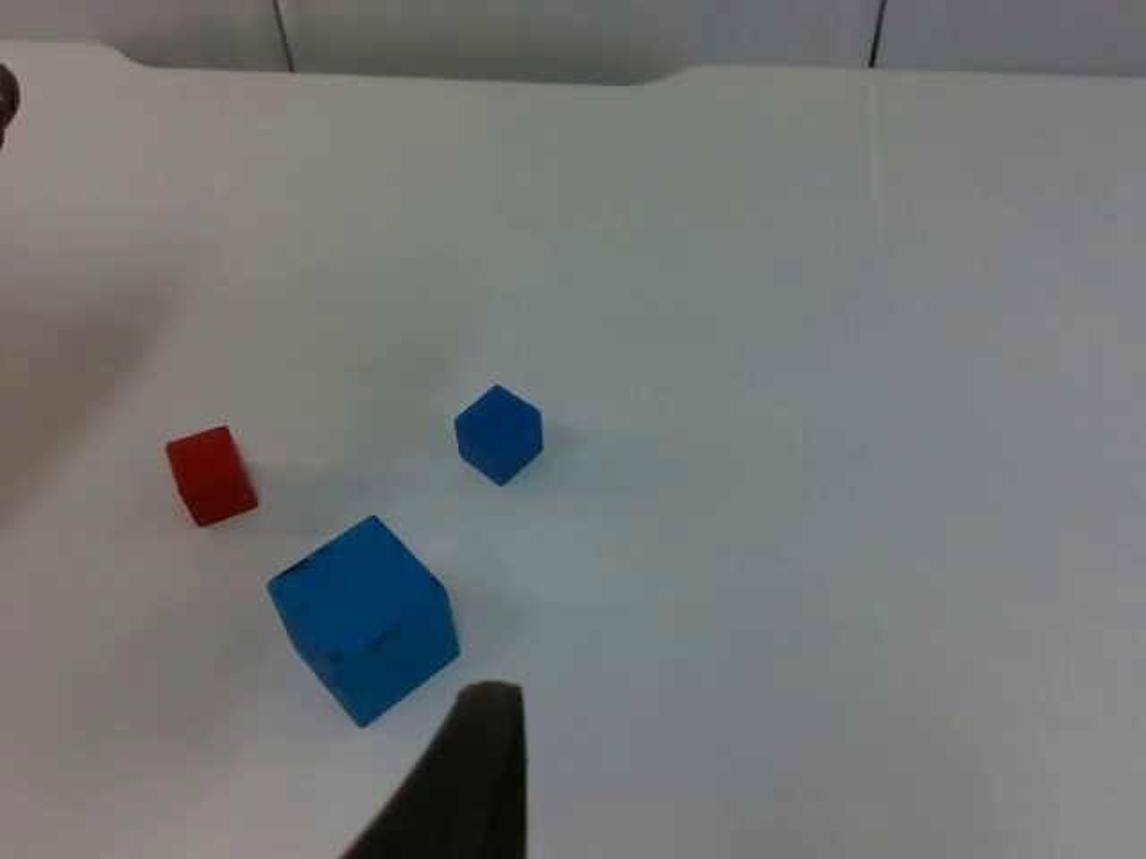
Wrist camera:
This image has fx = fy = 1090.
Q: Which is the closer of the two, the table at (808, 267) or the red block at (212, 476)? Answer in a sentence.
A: Of the table at (808, 267) and the red block at (212, 476), the one in front from the camera's view is the red block.
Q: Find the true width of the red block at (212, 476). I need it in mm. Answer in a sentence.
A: The width of the red block at (212, 476) is 30mm.
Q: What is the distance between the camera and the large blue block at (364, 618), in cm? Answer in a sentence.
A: The distance from the camera to the large blue block at (364, 618) is 40.0cm.
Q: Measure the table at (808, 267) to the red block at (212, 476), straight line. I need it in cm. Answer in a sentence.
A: The Euclidean distance from the table at (808, 267) to the red block at (212, 476) measures 32.8cm.
